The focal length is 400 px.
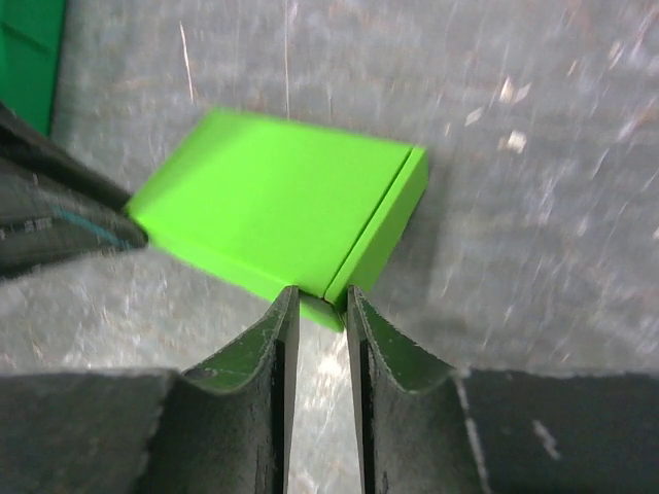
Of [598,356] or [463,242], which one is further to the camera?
[463,242]

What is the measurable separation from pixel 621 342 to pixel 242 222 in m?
0.154

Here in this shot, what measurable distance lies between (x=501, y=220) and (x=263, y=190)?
0.105m

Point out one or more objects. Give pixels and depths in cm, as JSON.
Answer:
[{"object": "box", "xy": [268, 196], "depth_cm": 17.7}]

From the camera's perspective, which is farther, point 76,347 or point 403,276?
point 76,347

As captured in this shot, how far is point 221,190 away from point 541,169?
0.463 ft

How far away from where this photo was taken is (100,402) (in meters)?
0.032

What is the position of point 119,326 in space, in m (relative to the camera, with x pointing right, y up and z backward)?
(-0.141, -0.054, -0.270)

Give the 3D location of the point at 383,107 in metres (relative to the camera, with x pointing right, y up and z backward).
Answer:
(0.029, 0.073, -0.208)

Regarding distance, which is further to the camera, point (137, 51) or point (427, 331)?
point (137, 51)

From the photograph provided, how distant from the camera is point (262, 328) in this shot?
0.340 feet

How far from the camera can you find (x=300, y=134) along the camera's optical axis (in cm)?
19.3

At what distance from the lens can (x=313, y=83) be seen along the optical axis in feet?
0.759

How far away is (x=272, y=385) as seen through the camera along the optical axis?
0.233 feet

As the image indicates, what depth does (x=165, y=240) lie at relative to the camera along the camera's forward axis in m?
0.193

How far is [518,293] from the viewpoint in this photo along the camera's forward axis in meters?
0.166

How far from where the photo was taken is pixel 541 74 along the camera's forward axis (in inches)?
6.92

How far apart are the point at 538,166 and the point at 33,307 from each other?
36.9 centimetres
